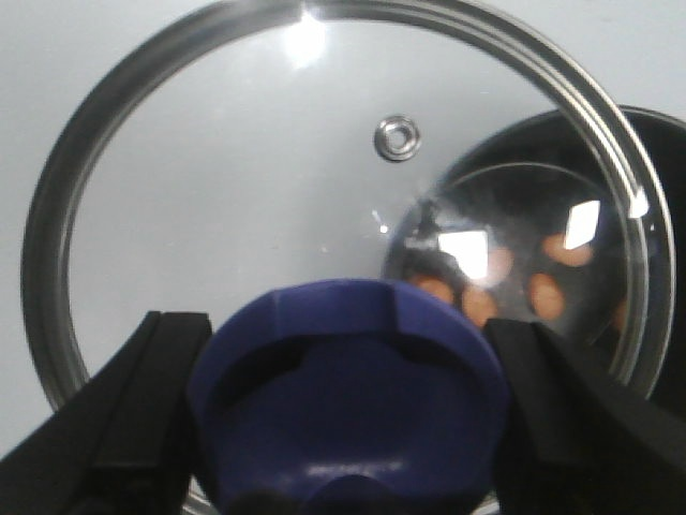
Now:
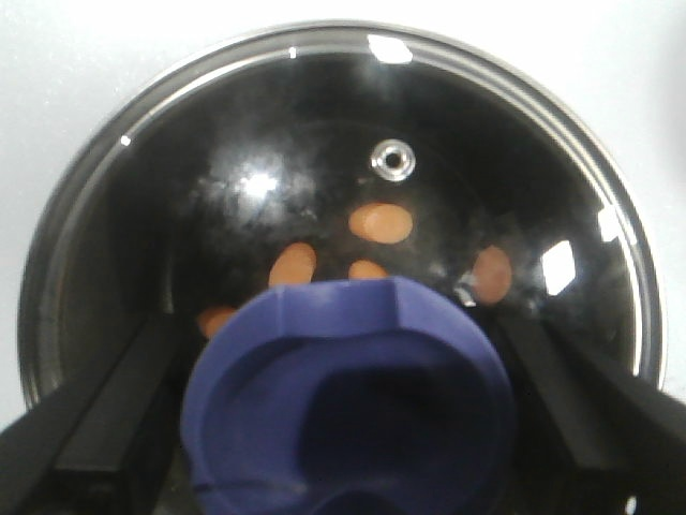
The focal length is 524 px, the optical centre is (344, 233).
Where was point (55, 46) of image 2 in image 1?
[357, 77]
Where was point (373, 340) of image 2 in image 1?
moved
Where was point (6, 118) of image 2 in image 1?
[309, 117]
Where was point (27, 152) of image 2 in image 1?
[316, 144]
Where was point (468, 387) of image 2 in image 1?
on the gripper
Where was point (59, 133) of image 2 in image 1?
[342, 136]
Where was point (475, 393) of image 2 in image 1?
on the gripper
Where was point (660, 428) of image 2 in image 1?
on the gripper
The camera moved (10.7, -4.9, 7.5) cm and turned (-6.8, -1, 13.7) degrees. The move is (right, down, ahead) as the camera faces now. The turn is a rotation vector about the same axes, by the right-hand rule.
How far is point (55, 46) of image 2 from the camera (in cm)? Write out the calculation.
In image 1: (357, 77)
Lens distortion: small
Corrected for the turn = (357, 77) rotated by (6.8, 1, -13.7) degrees = (320, 7)
Shift in x = 320 - 55 = 265 px
Pixels from centre = 320 - 344 = -24 px
Depth = (focal length · move right - pixels from centre · move ahead) / shift = (524 · 10.7 - (-24) · 7.5) / 265 = (5606.8 - (-180)) / 265 = 5786.8 / 265 = 21.8 cm
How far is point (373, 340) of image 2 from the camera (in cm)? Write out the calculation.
In image 1: it moved, so can't triangulate
Depth ≈ 8.4 cm
